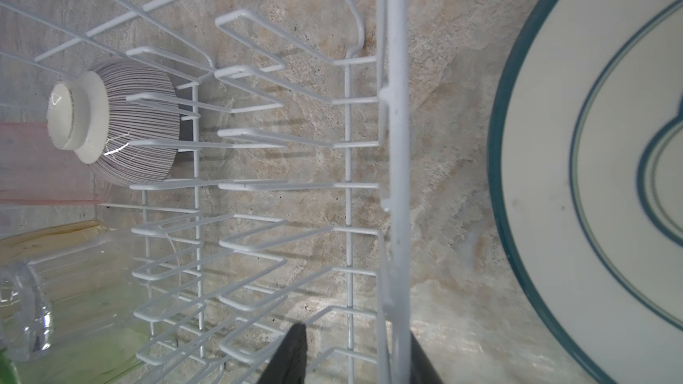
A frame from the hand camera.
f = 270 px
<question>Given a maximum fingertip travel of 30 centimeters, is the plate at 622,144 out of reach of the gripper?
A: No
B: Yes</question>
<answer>A: No</answer>
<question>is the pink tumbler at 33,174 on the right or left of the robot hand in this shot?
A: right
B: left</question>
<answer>B: left</answer>
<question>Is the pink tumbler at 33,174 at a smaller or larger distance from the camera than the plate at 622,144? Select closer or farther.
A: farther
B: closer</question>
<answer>A: farther</answer>
